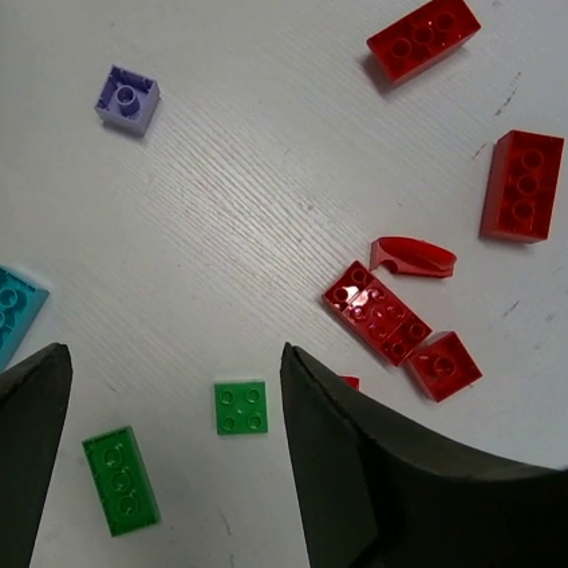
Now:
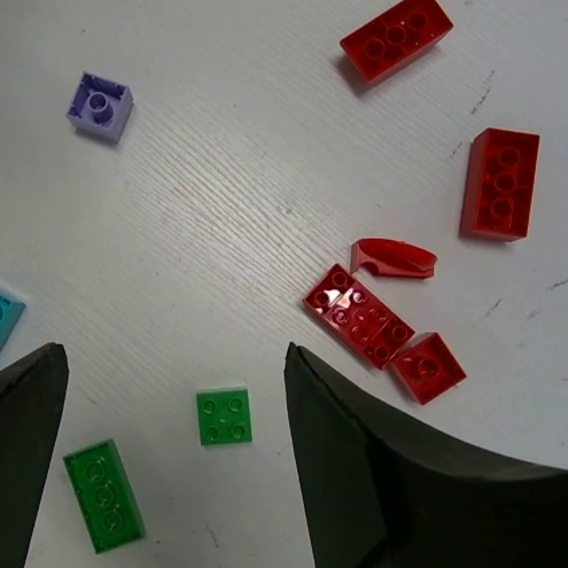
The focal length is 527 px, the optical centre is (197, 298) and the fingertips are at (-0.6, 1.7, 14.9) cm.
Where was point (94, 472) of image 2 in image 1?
[112, 457]
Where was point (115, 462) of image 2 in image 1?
[133, 449]
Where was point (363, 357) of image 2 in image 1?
[380, 353]
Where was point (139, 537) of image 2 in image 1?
[154, 523]
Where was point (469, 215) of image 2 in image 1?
[490, 215]
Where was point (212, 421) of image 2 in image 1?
[229, 411]
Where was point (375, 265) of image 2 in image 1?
[395, 263]
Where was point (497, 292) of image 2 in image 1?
[515, 293]
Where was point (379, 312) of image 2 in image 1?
[397, 310]
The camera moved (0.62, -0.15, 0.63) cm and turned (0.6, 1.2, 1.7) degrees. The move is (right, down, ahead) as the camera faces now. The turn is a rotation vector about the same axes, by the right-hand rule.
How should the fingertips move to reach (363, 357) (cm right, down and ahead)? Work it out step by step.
Same point in image 1: (380, 353)
Lens distortion: small
Without the rotation = (380, 353) rotated by (-0.6, -1.2, -1.7) degrees = (370, 353)
Shift in x = 370 - 363 = 7 px, too small to triangulate
Depth by eye ~ 32.1 cm
Right of the camera = (x - centre x) * depth / focal length = (363 - 197) * 32.1 / 527 = 10.1 cm
Down from the camera = (y - centre y) * depth / focal length = (357 - 298) * 32.1 / 527 = 3.6 cm
Offset = (right, down, depth) - fingertips = (10.1, 3.6, 32.1) - (-0.6, 1.7, 14.9) = (10.7, 1.9, 17.2) cm
Would the fingertips close on that exact spot? no
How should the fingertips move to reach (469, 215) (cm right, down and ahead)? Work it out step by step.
Same point in image 1: (490, 215)
Lens distortion: small
Without the rotation = (490, 215) rotated by (-0.6, -1.2, -1.7) degrees = (473, 213)
Shift in x = 473 - 469 = 4 px, too small to triangulate
Depth by eye ~ 32.4 cm
Right of the camera ~ 16.9 cm
Down from the camera ~ -5.2 cm
Offset = (right, down, depth) - fingertips = (16.9, -5.2, 32.4) - (-0.6, 1.7, 14.9) = (17.5, -6.9, 17.5) cm
Would the fingertips close on that exact spot? no
